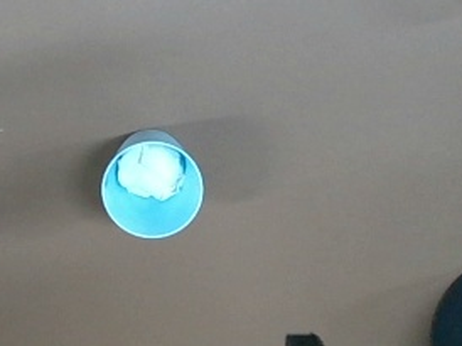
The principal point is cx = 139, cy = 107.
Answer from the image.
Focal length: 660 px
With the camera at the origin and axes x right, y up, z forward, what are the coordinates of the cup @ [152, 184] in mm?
12, -67, 562
